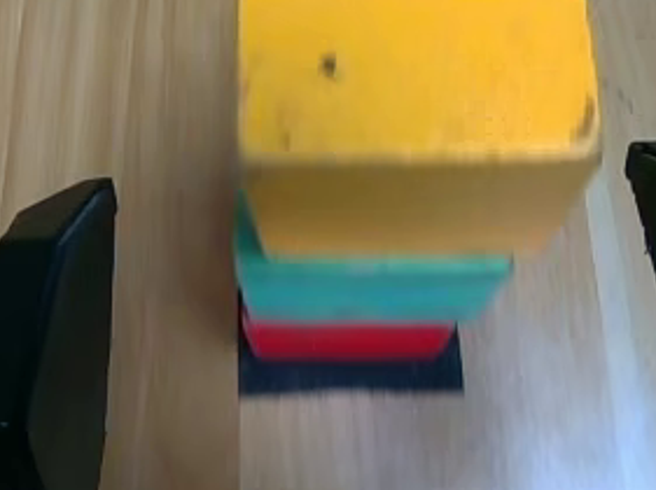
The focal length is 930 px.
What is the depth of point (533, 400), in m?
0.198
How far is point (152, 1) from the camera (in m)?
0.239
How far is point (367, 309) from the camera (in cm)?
15.6
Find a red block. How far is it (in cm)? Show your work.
Location: (274, 339)
Edges: (246, 334), (447, 347)
Size in pixels = sqrt((447 - 246)**2 + (347 - 334)**2) = 201 px
True size ~ 4.1 cm
Distance from the camera = focal length * true size / size in pixels = 930 * 4.1 / 201 = 19.0 cm
